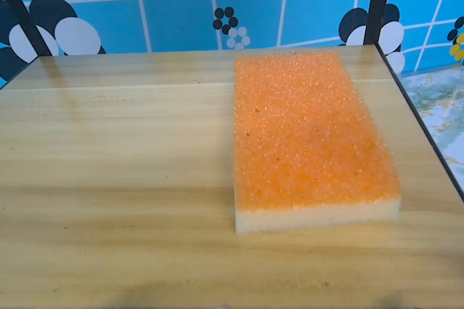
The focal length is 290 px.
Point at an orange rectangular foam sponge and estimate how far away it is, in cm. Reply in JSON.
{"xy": [314, 161], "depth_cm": 12.6}
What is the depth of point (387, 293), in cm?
10.6
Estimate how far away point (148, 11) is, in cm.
41.7
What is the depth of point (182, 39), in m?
0.45
